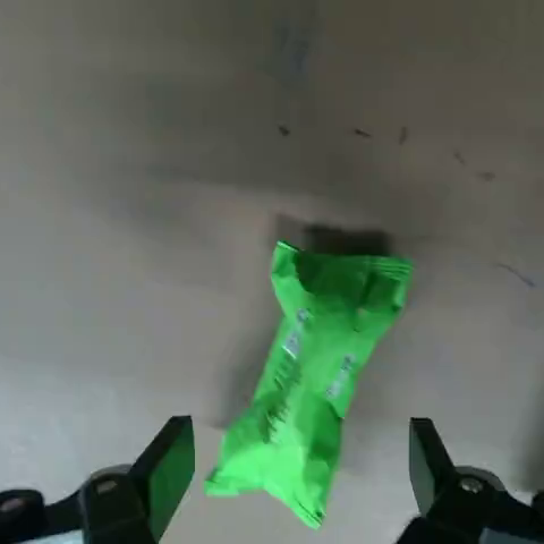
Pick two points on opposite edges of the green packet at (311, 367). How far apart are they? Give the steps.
Physical size ~ 10.7 cm
Edge pixels: (274, 495), (345, 256)
Apparent size = sqrt((345 - 274)**2 + (495 - 256)**2) = 249 px
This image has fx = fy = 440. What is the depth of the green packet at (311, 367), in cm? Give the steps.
Distance from the camera = focal length * physical size / apparent size = 440 * 10.7 / 249 = 18.9 cm
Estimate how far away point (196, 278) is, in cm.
21.7
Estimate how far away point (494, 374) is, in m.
0.206
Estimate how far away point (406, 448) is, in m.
0.213
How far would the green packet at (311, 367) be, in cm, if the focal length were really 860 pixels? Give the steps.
Distance from the camera = focal length * physical size / apparent size = 860 * 10.7 / 249 = 37.0 cm
